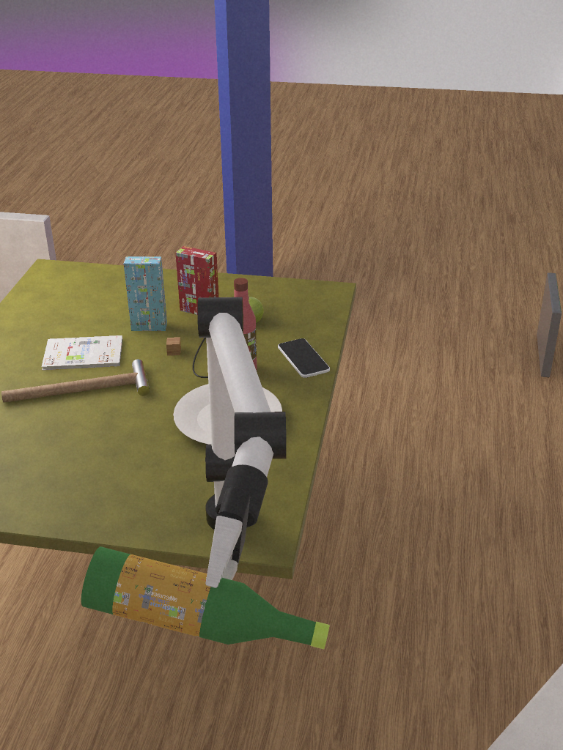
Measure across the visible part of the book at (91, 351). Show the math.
True span ≈ 17.9 cm
Edges: (44, 354), (121, 350)
Span in pixels = √((121 − 44)² + (354 − 350)²) = 77 px
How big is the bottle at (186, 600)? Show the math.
True span ≈ 30.0 cm
Edges: (86, 575), (326, 637)
Span in pixels = √((326 − 86)² + (637 − 575)²) = 248 px
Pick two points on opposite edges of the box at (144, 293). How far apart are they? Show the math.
True span ≈ 8.7 cm
Edges: (128, 295), (163, 292)
Span in pixels = √((163 − 128)² + (295 − 292)²) = 35 px
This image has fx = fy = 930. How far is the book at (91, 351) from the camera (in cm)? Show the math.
Depth = focal length × true span ÷ span in pixels = 930 × 17.9 ÷ 77 = 216.2 cm
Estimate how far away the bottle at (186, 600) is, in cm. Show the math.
Depth = focal length × true span ÷ span in pixels = 930 × 30.0 ÷ 248 = 112.5 cm
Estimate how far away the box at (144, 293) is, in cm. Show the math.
Depth = focal length × true span ÷ span in pixels = 930 × 8.7 ÷ 35 = 231.2 cm
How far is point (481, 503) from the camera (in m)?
2.79
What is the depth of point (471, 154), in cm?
514.3
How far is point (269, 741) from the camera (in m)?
2.13
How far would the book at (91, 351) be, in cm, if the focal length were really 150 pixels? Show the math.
Depth = focal length × true span ÷ span in pixels = 150 × 17.9 ÷ 77 = 34.9 cm
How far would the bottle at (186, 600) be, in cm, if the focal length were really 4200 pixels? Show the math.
Depth = focal length × true span ÷ span in pixels = 4200 × 30.0 ÷ 248 = 508.1 cm
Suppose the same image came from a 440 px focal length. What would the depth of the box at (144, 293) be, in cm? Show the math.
Depth = focal length × true span ÷ span in pixels = 440 × 8.7 ÷ 35 = 109.4 cm
